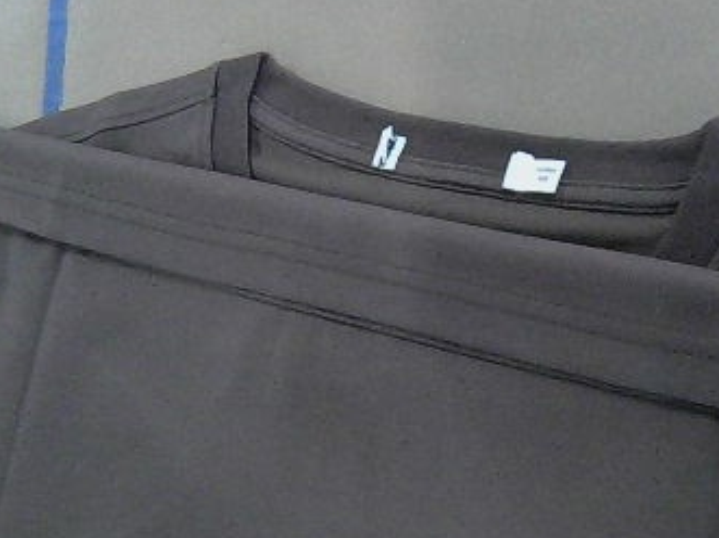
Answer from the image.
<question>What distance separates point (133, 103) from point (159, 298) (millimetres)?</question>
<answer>81 millimetres</answer>
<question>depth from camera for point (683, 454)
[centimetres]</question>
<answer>29.9 centimetres</answer>
